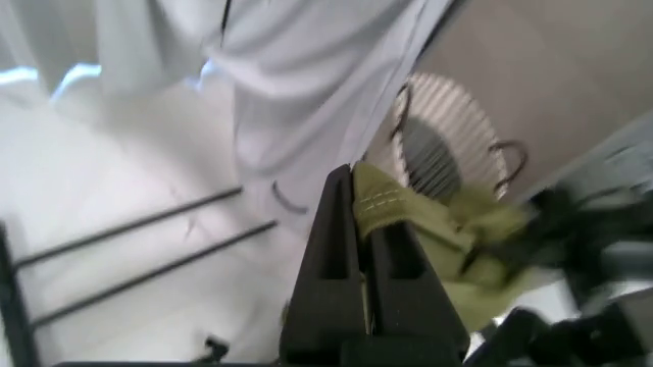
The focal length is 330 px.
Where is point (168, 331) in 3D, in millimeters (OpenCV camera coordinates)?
(-356, 341, 762)

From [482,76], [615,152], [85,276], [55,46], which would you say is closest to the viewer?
[85,276]

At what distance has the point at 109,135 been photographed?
3.181 feet

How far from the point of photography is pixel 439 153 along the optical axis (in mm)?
1041

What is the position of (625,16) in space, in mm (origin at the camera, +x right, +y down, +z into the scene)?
(960, -534, 1037)

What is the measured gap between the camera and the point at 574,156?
1.210m

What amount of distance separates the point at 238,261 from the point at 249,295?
96 mm

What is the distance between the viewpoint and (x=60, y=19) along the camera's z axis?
34.73 inches

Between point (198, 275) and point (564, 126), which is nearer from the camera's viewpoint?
point (198, 275)

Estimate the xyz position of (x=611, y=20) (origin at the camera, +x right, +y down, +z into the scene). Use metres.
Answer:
(0.936, -0.533, 1.059)

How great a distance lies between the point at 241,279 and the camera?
2.881 ft

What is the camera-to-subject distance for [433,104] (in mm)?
1004

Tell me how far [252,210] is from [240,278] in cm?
21.3

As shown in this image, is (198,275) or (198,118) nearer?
(198,275)

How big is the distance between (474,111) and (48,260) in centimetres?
113.7

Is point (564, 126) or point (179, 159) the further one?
point (564, 126)

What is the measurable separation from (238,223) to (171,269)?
0.213m

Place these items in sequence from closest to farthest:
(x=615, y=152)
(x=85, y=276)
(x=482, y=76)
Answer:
(x=85, y=276) → (x=615, y=152) → (x=482, y=76)

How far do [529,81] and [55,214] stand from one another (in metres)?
1.598

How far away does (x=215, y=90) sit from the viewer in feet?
3.993

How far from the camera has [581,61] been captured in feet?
3.729

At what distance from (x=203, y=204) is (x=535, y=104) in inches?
49.63

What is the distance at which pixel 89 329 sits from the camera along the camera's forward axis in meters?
0.714
